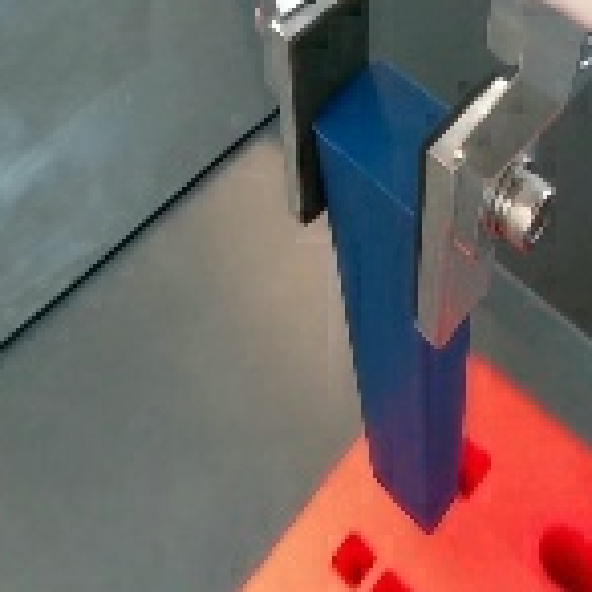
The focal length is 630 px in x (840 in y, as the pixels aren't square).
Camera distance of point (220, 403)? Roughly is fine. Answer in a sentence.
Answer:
Its depth is about 17 inches.
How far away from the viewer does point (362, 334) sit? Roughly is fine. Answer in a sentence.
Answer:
The camera is 7 inches from point (362, 334).
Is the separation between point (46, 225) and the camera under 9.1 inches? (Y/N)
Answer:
N
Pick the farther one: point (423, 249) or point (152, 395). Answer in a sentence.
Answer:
Point (152, 395) is the farther one.
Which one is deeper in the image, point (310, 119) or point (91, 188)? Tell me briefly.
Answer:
Looks like point (91, 188).
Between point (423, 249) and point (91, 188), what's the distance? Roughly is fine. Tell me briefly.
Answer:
Estimated: 17 inches.
